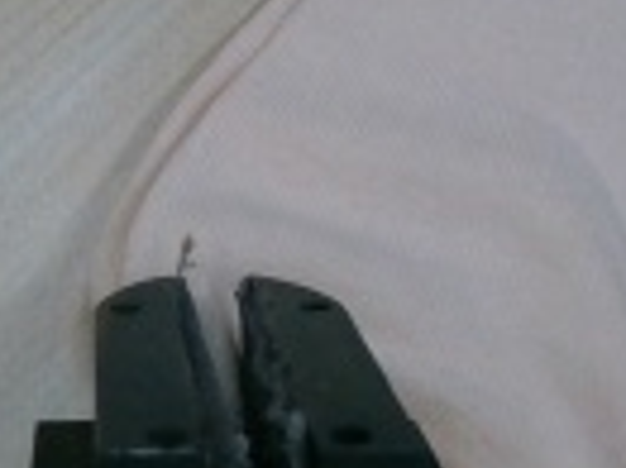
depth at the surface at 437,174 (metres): 0.132
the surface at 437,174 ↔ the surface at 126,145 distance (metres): 0.039
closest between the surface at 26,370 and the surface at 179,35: surface at 26,370
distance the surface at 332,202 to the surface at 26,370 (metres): 0.040
